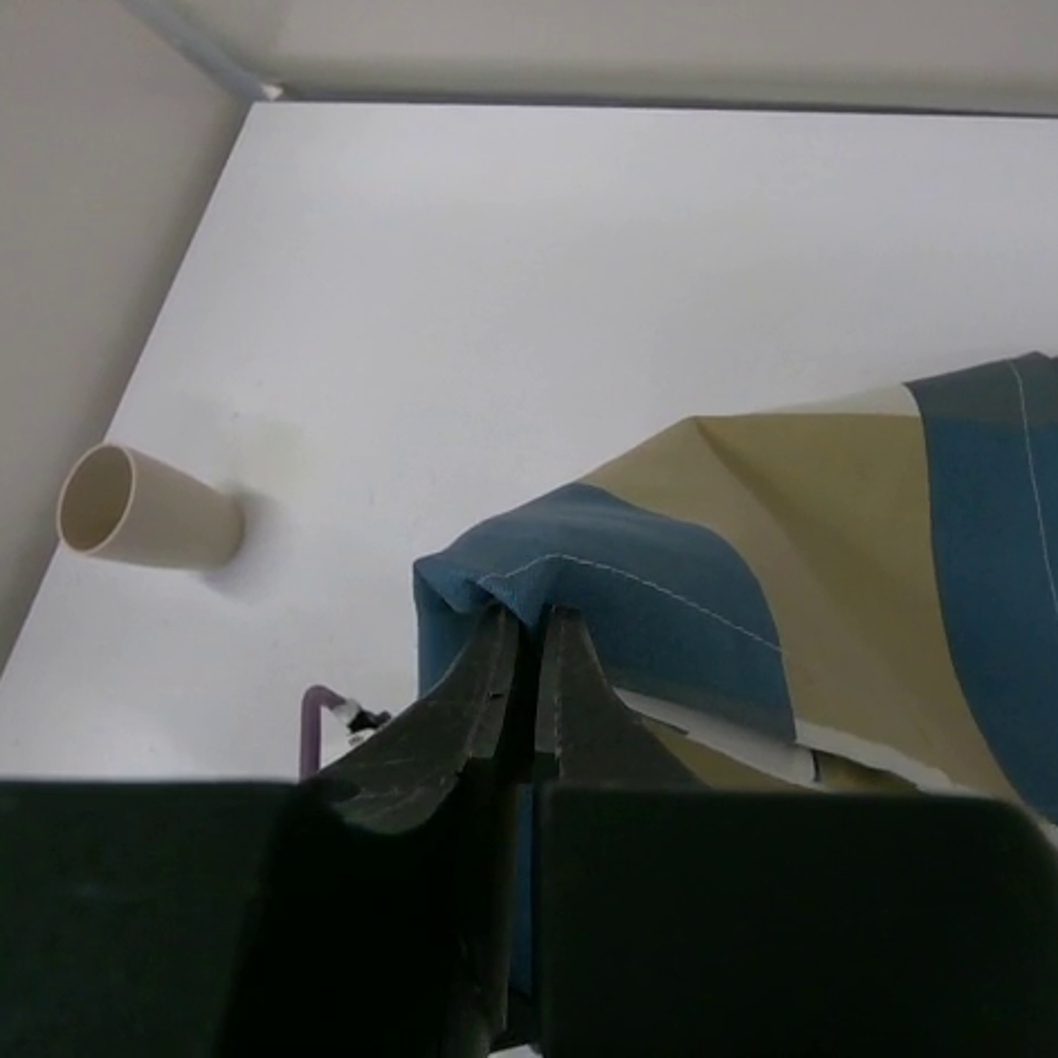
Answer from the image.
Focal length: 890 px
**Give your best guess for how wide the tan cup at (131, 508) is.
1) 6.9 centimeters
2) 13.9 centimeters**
1

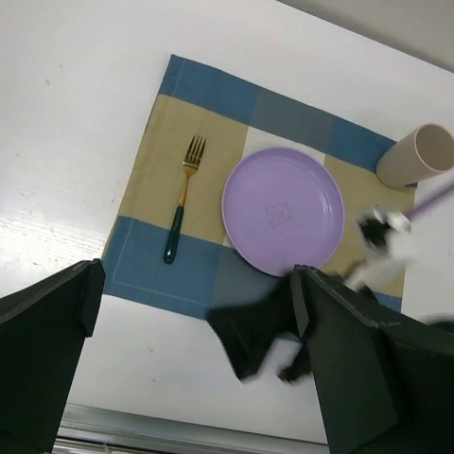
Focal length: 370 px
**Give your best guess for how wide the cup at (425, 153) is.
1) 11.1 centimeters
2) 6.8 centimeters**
2

